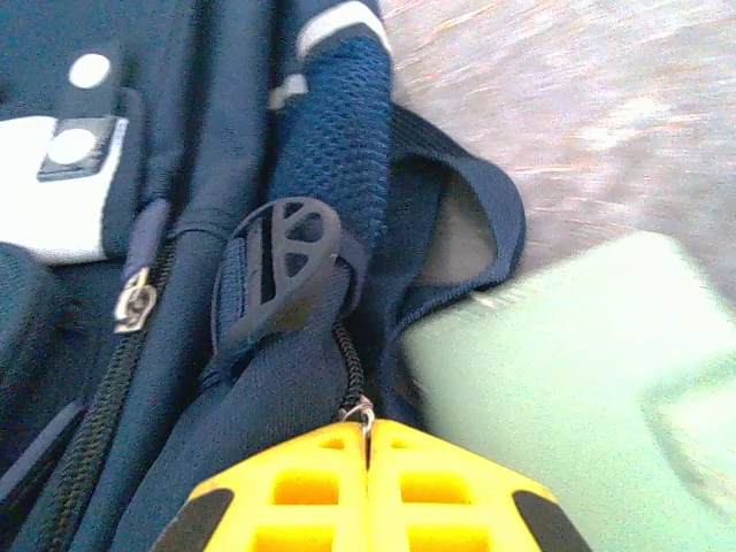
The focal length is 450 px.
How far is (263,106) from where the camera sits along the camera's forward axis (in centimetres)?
14.9

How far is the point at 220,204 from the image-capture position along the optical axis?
0.133 metres

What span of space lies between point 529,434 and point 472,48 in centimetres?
14.9

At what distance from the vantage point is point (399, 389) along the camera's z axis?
0.125 m

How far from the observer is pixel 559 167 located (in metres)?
0.148

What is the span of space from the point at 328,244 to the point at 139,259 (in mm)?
66

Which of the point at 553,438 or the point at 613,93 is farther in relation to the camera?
the point at 613,93

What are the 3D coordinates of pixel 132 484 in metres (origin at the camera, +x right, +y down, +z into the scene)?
(-0.054, 0.048, 0.100)

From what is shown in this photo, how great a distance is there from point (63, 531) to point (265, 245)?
7.7cm

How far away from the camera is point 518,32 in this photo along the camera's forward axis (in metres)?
0.176

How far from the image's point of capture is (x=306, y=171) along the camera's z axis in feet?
0.389

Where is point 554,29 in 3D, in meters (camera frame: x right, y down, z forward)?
(0.070, -0.093, 0.171)

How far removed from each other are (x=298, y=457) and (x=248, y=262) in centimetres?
4.7

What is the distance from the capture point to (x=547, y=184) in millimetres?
148

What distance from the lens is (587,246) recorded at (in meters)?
0.135

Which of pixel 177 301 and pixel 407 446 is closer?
pixel 407 446

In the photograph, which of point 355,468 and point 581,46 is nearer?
point 355,468

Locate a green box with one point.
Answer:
[552, 368]
